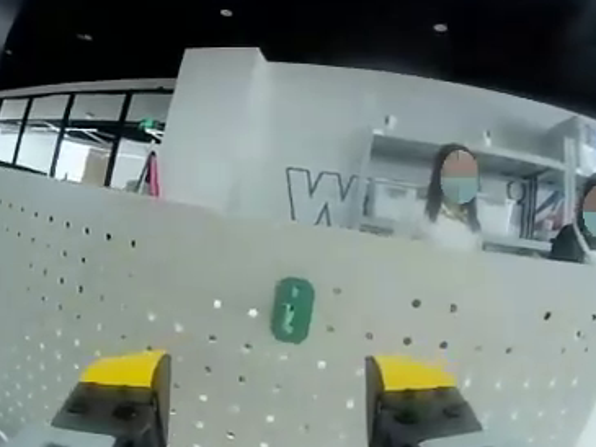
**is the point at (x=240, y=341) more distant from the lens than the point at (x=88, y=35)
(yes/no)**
no

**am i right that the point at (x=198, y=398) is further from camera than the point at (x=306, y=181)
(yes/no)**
no

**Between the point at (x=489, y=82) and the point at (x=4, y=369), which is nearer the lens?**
the point at (x=4, y=369)

